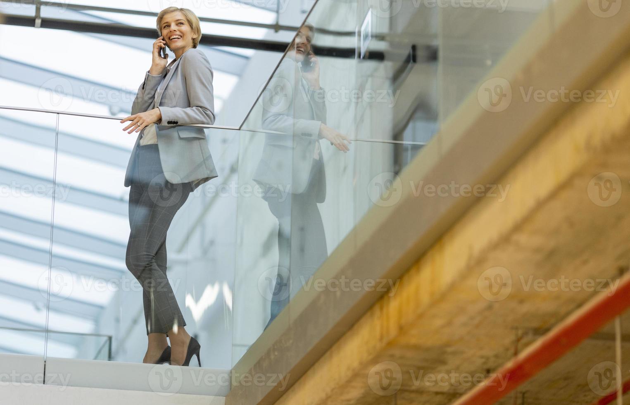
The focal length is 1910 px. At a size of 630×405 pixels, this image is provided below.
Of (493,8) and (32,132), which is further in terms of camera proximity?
(32,132)

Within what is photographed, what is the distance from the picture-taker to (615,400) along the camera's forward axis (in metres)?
5.94

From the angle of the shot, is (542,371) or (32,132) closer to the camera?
(542,371)

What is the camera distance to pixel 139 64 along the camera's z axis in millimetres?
20141

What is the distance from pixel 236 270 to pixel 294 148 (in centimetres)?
143

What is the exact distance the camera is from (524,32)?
4145 mm

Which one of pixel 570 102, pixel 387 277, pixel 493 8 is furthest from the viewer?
pixel 387 277

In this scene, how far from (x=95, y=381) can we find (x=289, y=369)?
1.88 metres

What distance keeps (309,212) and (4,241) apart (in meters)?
2.21

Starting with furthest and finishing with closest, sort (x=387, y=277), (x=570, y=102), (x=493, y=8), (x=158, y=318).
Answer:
(x=158, y=318) → (x=387, y=277) → (x=493, y=8) → (x=570, y=102)

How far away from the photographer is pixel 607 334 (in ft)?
18.7

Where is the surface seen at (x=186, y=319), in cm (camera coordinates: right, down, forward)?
(-60, 55, 894)

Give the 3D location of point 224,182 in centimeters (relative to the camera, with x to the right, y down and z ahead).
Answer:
(-44, -10, 938)

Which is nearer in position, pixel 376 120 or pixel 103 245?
pixel 376 120

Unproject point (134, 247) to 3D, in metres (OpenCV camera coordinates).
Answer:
(-0.85, 0.21, 9.01)

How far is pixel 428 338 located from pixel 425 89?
0.74 meters

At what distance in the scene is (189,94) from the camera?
9.15 metres

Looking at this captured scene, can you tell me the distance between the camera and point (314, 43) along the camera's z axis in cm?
755

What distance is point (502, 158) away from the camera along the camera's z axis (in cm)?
412

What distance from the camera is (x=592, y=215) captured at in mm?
3969

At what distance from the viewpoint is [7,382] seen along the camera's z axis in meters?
8.66

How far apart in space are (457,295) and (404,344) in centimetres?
79

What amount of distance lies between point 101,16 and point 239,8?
1.59 m
